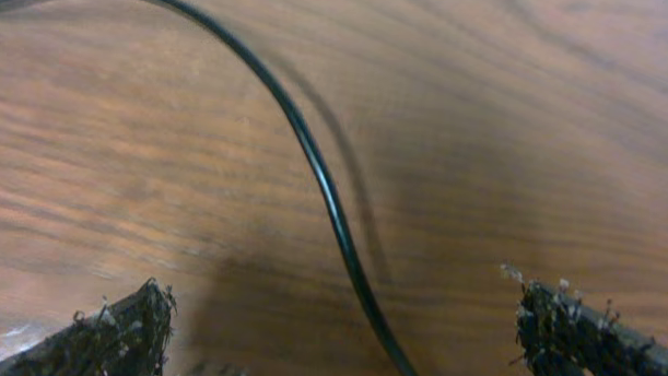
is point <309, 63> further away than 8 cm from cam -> yes
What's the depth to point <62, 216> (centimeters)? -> 12.3 cm
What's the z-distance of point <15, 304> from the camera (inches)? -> 4.4 in
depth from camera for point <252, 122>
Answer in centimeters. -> 15.1 cm
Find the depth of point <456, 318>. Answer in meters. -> 0.134 m
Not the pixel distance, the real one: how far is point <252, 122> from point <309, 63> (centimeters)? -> 4.3 cm
